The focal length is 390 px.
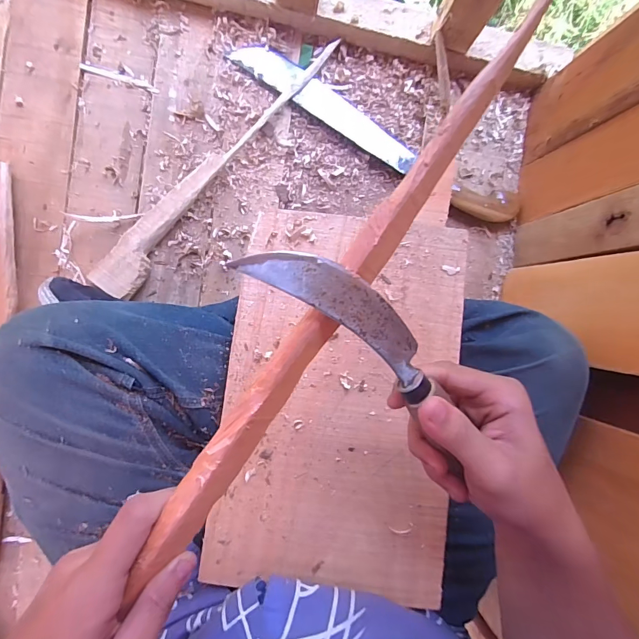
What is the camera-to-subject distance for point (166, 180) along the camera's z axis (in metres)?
0.499

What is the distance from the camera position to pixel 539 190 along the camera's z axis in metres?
0.518

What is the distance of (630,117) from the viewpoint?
389 millimetres

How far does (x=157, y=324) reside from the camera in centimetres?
34.7

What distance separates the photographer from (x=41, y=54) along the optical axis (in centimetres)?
46.8

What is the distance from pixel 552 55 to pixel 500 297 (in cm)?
33.5

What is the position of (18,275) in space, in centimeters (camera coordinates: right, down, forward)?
(-36.7, -5.4, 47.3)

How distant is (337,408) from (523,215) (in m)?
0.409

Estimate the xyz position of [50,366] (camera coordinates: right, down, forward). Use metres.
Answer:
(-0.199, 0.035, 0.287)

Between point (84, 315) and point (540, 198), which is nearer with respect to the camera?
point (84, 315)

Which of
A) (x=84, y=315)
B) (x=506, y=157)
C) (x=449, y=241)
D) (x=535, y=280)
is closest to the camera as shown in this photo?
(x=84, y=315)

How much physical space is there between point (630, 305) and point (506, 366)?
0.141 meters

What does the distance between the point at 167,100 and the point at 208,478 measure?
0.488 m

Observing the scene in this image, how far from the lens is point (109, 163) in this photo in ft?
1.616

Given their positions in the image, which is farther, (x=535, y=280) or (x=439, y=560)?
(x=535, y=280)

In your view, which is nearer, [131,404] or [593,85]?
[131,404]

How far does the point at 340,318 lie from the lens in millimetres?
183

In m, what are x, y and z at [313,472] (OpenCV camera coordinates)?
(-0.005, 0.132, 0.334)

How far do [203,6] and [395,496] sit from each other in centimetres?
61.3

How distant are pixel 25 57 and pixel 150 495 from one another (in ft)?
1.808

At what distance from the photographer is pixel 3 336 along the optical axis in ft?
0.925

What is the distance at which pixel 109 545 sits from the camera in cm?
19.0

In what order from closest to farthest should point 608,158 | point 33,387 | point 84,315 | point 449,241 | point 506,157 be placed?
point 33,387 < point 84,315 < point 449,241 < point 608,158 < point 506,157
